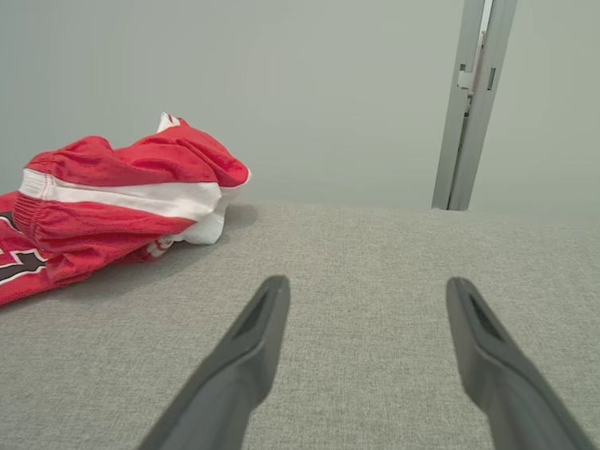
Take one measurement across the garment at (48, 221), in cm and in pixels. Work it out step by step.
Actual size ~ 8.6 cm
Endpoints: (30, 161), (68, 283)
Size in pixels = sqrt((68 - 30)**2 + (283 - 161)**2) = 128 px
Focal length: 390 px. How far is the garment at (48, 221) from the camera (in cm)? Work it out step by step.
Distance from the camera = focal length * actual size / size in pixels = 390 * 8.6 / 128 = 26.2 cm
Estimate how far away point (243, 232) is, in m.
0.380
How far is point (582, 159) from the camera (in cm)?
72.4
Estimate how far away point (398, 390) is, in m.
0.227
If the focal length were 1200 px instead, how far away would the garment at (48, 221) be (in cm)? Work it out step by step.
Distance from the camera = focal length * actual size / size in pixels = 1200 * 8.6 / 128 = 80.6 cm
